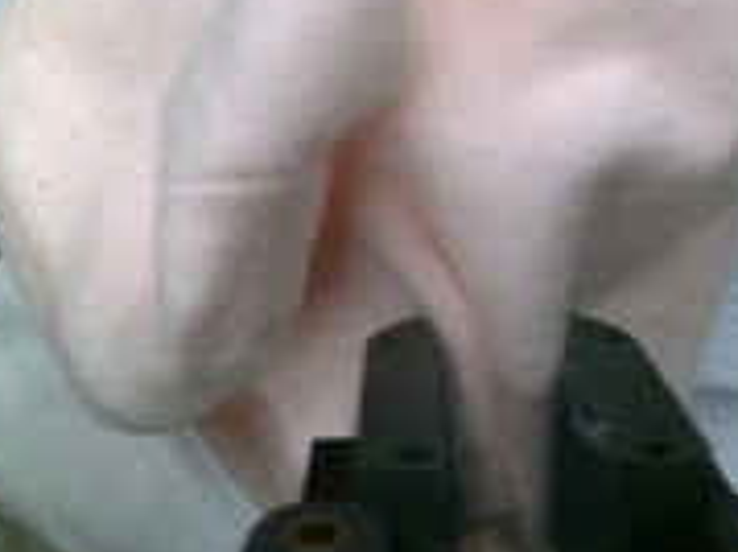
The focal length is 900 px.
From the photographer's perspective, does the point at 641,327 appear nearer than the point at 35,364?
Yes

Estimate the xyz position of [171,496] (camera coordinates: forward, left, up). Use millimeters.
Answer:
(140, 31, -35)

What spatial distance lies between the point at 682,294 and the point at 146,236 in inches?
2.22

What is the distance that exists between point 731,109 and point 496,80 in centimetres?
2.3

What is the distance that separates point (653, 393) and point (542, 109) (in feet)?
0.094

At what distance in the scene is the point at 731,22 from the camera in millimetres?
83

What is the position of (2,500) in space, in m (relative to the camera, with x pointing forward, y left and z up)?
(0.145, 0.059, -0.036)

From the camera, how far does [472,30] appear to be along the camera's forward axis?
0.283ft

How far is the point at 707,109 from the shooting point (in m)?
0.085

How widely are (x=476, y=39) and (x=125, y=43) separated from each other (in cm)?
3.5

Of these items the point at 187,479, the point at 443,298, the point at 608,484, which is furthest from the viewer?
the point at 187,479

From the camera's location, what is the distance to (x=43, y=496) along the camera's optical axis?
0.468ft

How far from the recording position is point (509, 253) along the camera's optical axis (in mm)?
88

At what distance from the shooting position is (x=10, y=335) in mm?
146

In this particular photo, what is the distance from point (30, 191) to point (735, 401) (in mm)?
100

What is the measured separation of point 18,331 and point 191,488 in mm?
38

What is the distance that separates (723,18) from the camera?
83 millimetres

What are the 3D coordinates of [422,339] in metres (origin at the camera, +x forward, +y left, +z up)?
(0.097, -0.006, -0.007)

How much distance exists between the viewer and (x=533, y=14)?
8.5 centimetres

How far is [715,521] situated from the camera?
67 millimetres

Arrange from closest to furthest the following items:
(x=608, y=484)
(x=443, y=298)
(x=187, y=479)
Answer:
(x=608, y=484) < (x=443, y=298) < (x=187, y=479)

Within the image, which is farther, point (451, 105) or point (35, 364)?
point (35, 364)

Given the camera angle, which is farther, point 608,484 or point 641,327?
point 641,327
